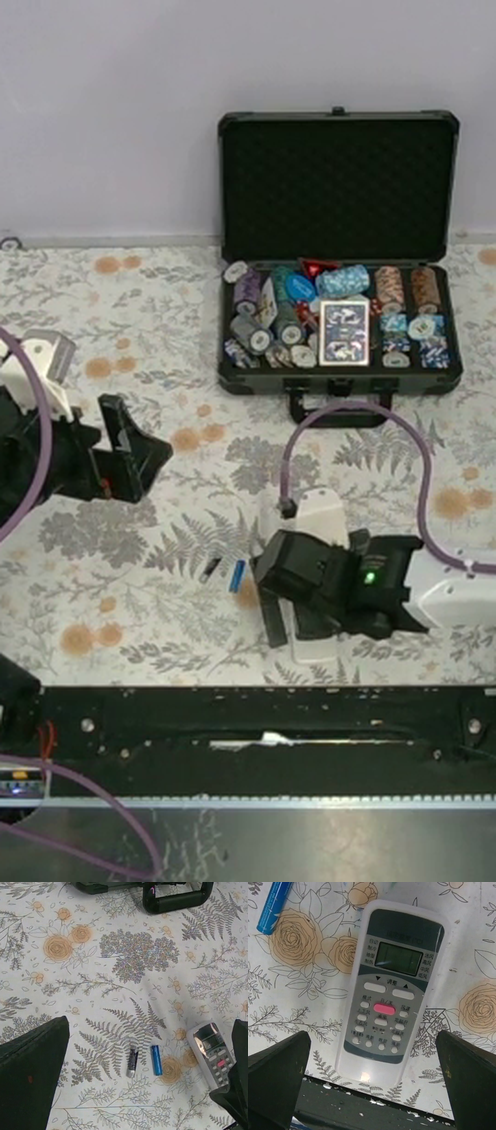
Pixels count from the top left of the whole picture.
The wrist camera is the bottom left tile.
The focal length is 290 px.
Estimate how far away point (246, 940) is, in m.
0.545
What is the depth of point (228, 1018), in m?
0.484
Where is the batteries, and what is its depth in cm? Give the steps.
Pixel: (156, 1059)
Edges: (154, 1045), (158, 1075)
Apparent span = sqrt((158 - 154)**2 + (1075 - 1045)**2) = 30 px
Real span ~ 4.2 cm
Depth = focal length * real span / apparent span = 290 * 4.2 / 30 = 40.6 cm
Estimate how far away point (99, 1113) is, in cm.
37.4
